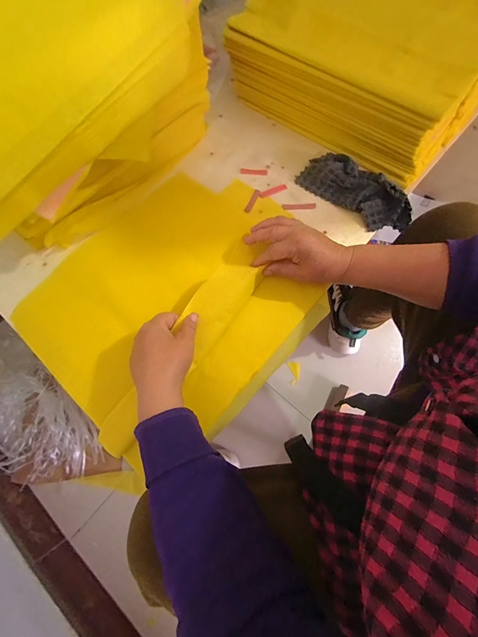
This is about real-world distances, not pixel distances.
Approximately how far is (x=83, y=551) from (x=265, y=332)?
725 millimetres

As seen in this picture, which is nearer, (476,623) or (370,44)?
(476,623)

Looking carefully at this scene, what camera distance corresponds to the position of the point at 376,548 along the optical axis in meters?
0.20

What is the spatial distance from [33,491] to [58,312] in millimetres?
594

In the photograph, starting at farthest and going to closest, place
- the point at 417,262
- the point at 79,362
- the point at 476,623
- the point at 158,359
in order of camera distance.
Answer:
1. the point at 79,362
2. the point at 417,262
3. the point at 158,359
4. the point at 476,623

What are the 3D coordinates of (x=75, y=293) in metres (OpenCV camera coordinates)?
(-0.235, -0.035, 0.382)

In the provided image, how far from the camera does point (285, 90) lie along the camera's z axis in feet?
1.56

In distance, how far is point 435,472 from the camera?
19.1 centimetres

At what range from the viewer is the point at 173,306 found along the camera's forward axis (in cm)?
39.6

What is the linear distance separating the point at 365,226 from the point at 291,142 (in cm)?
21.3

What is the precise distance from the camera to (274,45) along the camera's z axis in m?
0.42

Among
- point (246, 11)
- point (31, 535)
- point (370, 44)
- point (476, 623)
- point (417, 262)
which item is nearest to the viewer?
point (476, 623)

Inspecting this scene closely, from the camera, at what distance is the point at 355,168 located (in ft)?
1.52

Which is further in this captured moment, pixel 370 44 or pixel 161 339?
pixel 370 44

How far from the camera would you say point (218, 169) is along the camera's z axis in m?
0.49

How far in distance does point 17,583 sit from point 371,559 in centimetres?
66.3

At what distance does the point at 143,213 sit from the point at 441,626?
522 millimetres

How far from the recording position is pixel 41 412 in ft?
2.28

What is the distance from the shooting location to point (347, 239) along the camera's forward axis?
0.45 m

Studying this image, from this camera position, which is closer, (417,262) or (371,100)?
(417,262)

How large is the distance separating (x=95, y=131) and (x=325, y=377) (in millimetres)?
737

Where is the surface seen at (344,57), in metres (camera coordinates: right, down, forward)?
(0.148, -0.369, 0.398)

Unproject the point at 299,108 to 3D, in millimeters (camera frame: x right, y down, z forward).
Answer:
(104, -369, 490)
